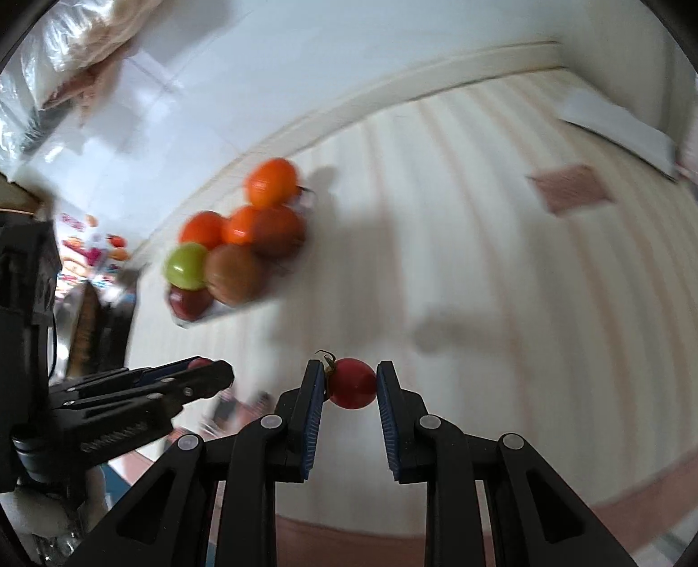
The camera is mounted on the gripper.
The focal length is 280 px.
| d(the counter located at (486,261), the tomato located at (351,382)) | 150 mm |
| d(the point at (535,362), the point at (452,449)) | 141 mm |
| d(the point at (382,489), the point at (330,97)) | 465 mm |
| d(the point at (521,206), the point at (257,381)) | 307 mm |
| depth at the point at (452,449) | 59 mm |
